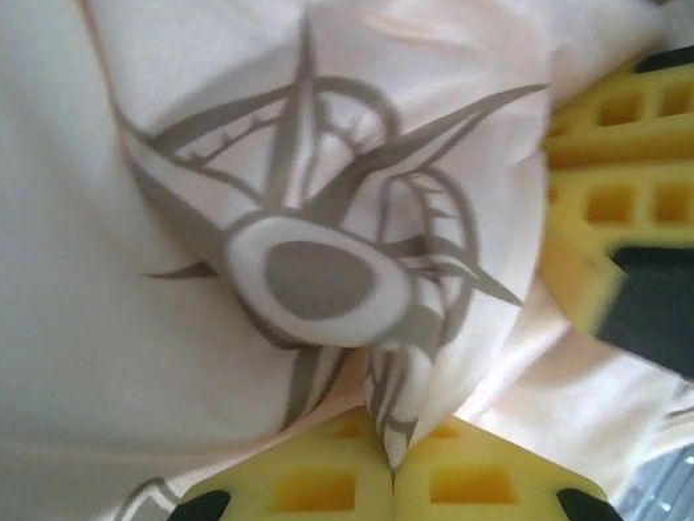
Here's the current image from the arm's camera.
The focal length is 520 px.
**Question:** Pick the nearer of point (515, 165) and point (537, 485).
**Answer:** point (537, 485)

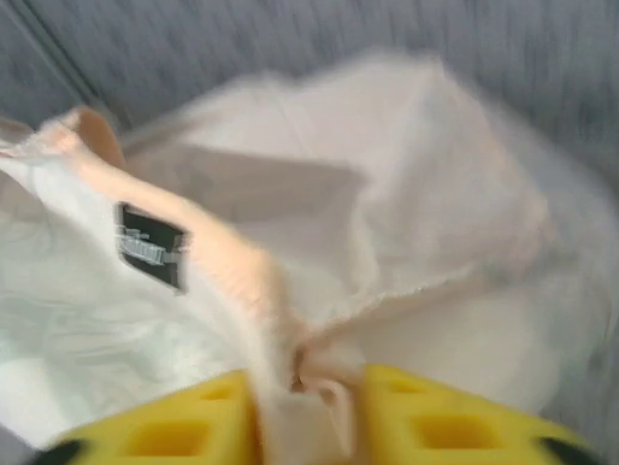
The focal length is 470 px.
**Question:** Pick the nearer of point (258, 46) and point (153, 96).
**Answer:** point (258, 46)

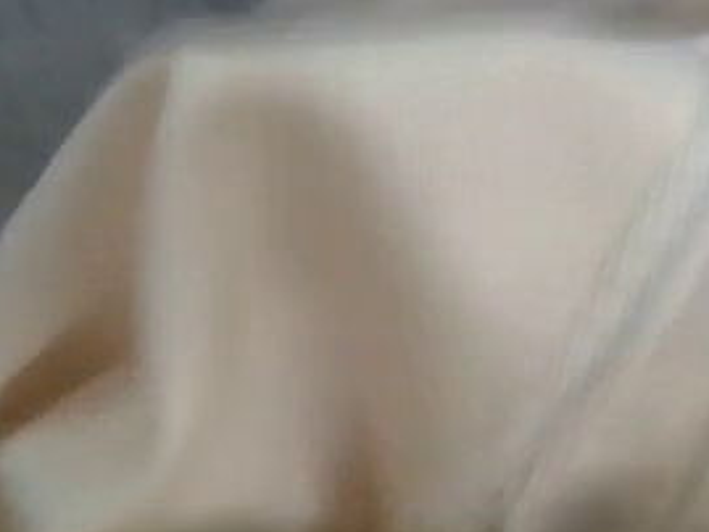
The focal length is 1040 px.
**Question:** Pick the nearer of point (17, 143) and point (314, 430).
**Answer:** point (314, 430)

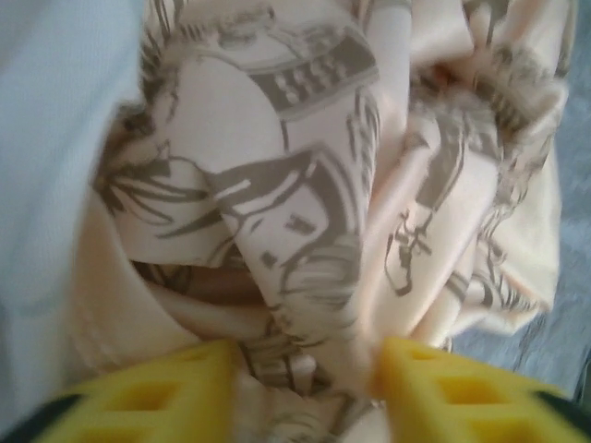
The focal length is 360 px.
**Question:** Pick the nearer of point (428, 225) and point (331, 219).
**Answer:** point (331, 219)

